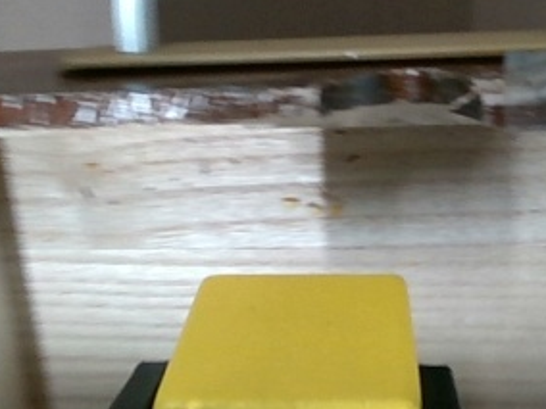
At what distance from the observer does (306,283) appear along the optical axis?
0.573 ft

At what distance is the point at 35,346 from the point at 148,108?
0.15 meters

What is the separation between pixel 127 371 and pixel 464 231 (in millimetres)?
143

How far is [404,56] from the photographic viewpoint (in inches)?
7.86

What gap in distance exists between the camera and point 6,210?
11.15 inches

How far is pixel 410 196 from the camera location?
10.11 inches

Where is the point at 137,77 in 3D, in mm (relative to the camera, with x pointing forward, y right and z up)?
(205, -37, 35)

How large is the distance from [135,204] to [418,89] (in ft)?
0.41

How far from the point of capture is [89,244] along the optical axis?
0.28 m

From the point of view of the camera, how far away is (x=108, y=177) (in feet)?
0.89

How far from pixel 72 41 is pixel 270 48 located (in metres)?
0.20

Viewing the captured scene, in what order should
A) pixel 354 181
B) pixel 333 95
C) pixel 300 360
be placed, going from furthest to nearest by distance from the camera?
pixel 354 181 > pixel 333 95 > pixel 300 360

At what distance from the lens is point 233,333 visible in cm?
15.7

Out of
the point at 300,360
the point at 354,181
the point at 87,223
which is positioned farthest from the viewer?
the point at 87,223

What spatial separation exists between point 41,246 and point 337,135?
12.0 centimetres

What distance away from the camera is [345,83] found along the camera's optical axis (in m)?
0.19

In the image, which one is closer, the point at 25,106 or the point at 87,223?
the point at 25,106

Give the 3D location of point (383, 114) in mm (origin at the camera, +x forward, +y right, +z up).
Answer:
(194, 29, 24)

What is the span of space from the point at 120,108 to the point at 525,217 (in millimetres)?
143

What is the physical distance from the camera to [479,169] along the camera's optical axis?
249 mm

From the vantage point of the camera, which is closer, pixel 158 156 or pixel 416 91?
pixel 416 91

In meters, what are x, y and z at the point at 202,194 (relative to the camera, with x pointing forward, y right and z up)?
(0.269, -0.024, 0.004)
